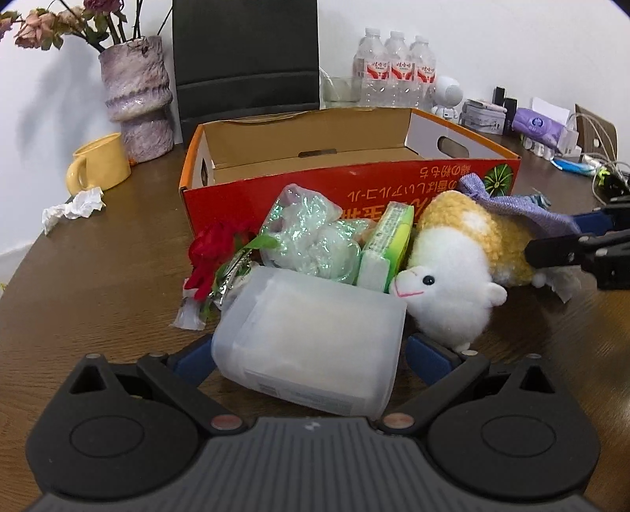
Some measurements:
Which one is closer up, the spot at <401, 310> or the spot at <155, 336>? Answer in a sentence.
Of the spot at <401, 310> and the spot at <155, 336>, nearest the camera position is the spot at <401, 310>.
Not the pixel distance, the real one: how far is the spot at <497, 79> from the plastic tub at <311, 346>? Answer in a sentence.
The Euclidean distance from the spot at <497, 79> to the plastic tub at <311, 346> measures 91.1 centimetres.
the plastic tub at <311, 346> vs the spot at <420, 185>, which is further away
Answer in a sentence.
Seen from the camera, of the plastic tub at <311, 346> and the spot at <420, 185> the further one is the spot at <420, 185>.
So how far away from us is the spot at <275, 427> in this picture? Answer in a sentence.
From where the picture was taken, the spot at <275, 427> is about 5.8 centimetres away.
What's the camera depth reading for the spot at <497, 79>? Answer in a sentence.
The camera's distance to the spot at <497, 79> comes out to 59.9 centimetres.
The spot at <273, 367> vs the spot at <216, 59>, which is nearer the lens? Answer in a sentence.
Between the spot at <273, 367> and the spot at <216, 59>, the lens is nearest to the spot at <273, 367>.
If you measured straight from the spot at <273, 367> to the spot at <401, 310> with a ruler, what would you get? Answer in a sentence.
A string stretched from the spot at <273, 367> to the spot at <401, 310> would measure 6.9 centimetres.
